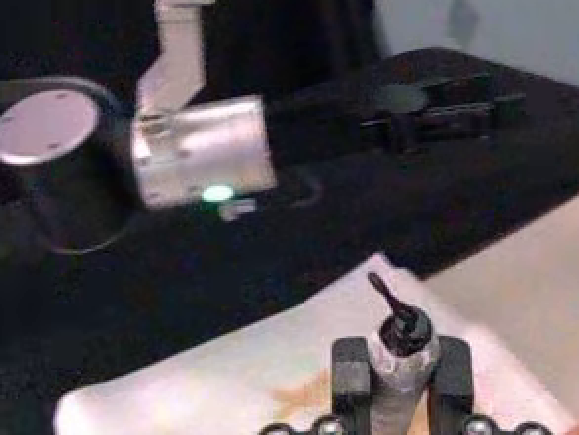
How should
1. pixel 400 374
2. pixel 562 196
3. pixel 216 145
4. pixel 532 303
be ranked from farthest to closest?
pixel 562 196 > pixel 532 303 > pixel 216 145 > pixel 400 374

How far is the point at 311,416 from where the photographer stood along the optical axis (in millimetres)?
446

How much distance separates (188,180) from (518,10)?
498mm

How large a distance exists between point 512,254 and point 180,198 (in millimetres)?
228

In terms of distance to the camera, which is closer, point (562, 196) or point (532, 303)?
point (532, 303)

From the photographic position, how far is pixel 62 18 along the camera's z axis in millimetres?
907

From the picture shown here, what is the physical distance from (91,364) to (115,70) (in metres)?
0.495

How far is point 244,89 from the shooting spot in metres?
1.052

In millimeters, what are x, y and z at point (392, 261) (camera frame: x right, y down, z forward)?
(74, 31, 562)

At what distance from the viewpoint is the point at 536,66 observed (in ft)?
2.638

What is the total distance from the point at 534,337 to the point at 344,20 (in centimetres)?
70.3

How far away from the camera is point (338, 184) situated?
2.268 feet

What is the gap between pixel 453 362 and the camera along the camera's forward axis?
0.502 ft

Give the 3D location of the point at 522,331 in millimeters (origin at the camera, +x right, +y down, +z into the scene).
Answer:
(138, 67, 462)

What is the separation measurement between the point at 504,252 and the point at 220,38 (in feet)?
1.952

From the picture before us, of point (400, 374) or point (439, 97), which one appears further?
point (439, 97)

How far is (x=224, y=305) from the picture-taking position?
570 mm

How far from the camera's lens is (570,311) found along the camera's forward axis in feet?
1.527

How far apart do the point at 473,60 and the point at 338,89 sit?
16.5cm

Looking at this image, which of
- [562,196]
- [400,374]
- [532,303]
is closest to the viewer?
[400,374]

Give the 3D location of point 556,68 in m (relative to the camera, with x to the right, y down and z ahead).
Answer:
(0.277, -0.154, 0.775)

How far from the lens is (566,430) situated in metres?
0.381
